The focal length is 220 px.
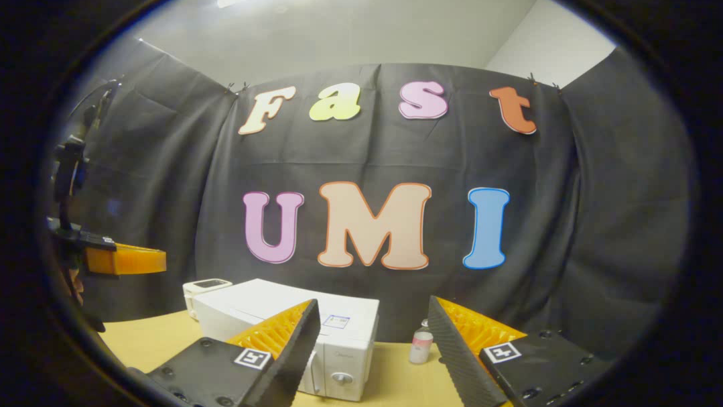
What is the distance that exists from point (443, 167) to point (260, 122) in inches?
33.51

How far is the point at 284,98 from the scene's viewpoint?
889mm

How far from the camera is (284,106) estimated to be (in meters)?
0.87

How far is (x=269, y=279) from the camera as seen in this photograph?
735 millimetres

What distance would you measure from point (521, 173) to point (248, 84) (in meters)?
1.66

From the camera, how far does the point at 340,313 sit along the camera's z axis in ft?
1.49

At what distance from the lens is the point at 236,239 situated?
0.79 metres

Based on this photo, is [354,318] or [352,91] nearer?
[354,318]

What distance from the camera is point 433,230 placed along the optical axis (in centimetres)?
66.1

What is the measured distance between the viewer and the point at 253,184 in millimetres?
811

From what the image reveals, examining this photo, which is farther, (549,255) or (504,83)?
(504,83)

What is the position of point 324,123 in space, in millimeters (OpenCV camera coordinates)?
(-150, -364, 802)

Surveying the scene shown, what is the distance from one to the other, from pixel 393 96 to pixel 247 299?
3.090 ft

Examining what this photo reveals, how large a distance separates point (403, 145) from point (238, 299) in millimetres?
744

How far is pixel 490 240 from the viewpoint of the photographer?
2.033 feet

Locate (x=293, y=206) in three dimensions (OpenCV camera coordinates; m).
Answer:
(-0.247, 0.013, 0.756)

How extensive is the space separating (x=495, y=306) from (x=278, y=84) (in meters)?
1.52

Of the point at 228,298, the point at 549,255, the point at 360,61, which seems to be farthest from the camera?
the point at 360,61

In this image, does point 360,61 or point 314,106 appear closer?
point 314,106

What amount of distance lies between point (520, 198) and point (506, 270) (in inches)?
11.68

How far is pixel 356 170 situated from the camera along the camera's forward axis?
2.426 ft

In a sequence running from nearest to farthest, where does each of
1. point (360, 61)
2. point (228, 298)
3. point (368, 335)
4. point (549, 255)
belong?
point (368, 335) → point (228, 298) → point (549, 255) → point (360, 61)

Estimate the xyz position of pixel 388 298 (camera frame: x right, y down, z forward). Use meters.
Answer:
(0.090, 0.363, 0.653)
